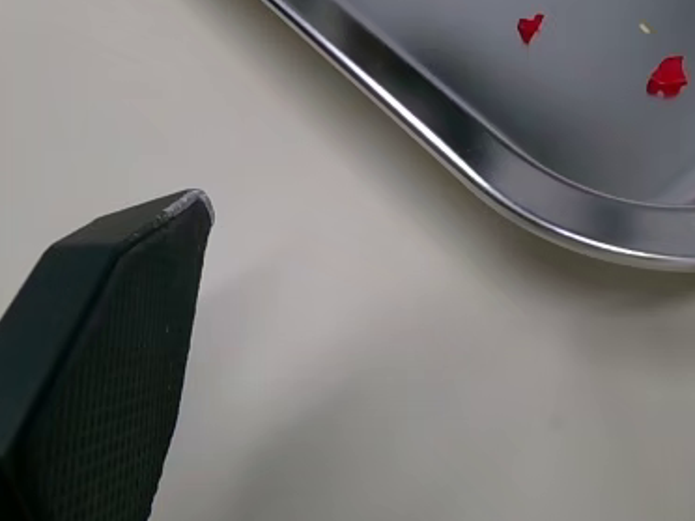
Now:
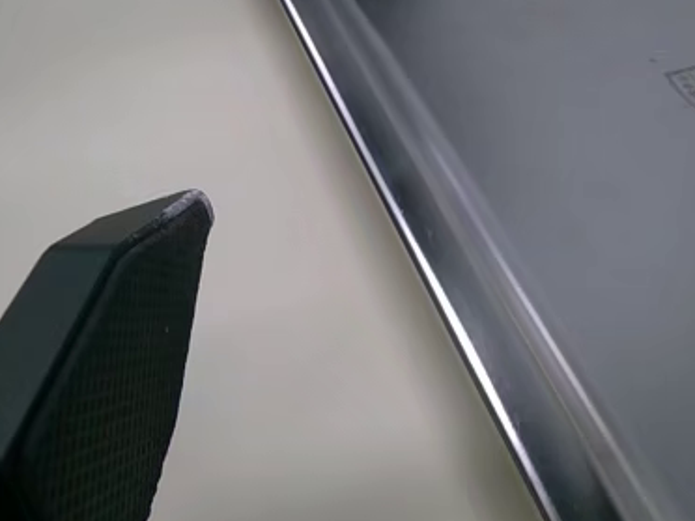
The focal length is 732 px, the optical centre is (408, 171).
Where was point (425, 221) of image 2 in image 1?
out of view
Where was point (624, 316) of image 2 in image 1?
[443, 22]
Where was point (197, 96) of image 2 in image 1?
out of view
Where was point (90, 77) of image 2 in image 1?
out of view
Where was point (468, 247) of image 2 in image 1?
out of view
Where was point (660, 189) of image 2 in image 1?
out of view
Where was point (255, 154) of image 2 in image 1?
out of view
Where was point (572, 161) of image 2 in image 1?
out of view
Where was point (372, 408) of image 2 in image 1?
[265, 121]
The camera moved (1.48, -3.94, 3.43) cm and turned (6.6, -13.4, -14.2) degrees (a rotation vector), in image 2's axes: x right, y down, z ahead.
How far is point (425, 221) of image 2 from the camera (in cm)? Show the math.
Same point in image 1: out of view, so can't triangulate
Depth by eye ≈ 14.4 cm
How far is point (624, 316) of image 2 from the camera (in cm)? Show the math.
Same point in image 1: (443, 22)
Lens distortion: small
Corrected for the turn = (443, 22) rotated by (-6.6, 13.4, 14.2) degrees = (643, 138)
Disparity in y = 138 − 316 = -178 px
Pixels from centre = 138 − 171 = -33 px
Depth = (focal length × move down − pixels from centre × move ahead) ÷ disparity = (732 × (-3.94) − (-33) × 3.43) ÷ (-178) = (-2884.08 − (-113.19)) ÷ (-178) = -2770.89 ÷ (-178) = 15.6 cm
